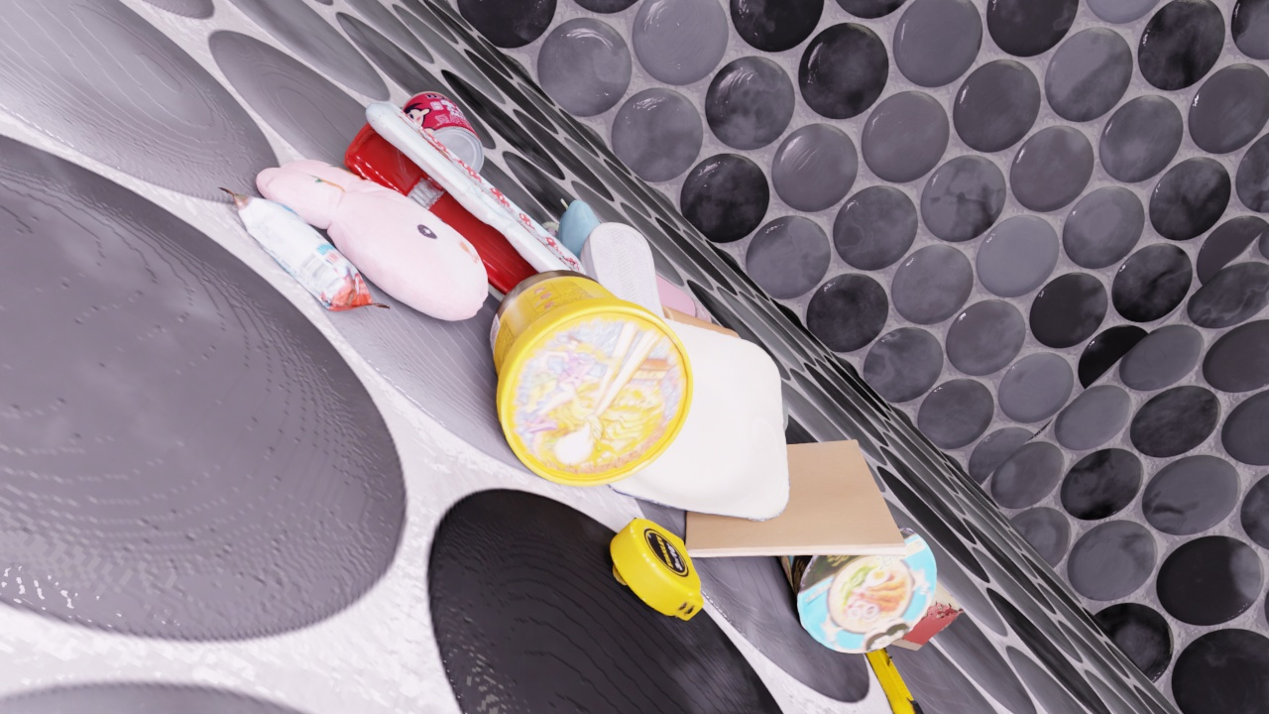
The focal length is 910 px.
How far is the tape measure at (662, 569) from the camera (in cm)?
52.7
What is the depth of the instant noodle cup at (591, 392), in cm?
58.3
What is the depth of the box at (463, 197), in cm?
67.6
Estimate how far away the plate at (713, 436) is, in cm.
68.9
